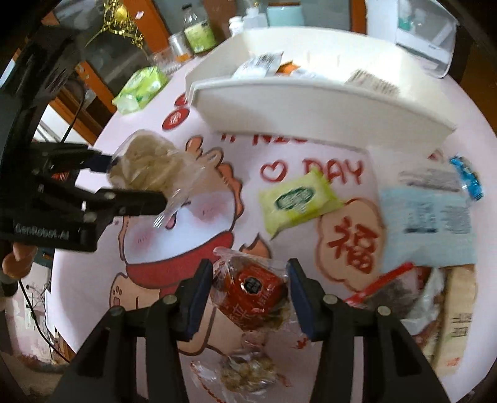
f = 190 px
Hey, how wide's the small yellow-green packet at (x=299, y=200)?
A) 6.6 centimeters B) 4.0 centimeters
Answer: B
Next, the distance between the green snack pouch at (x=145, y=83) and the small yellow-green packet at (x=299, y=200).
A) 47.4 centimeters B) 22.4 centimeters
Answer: A
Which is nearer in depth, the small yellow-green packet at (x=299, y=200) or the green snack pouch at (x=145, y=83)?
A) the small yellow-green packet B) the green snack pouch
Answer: A
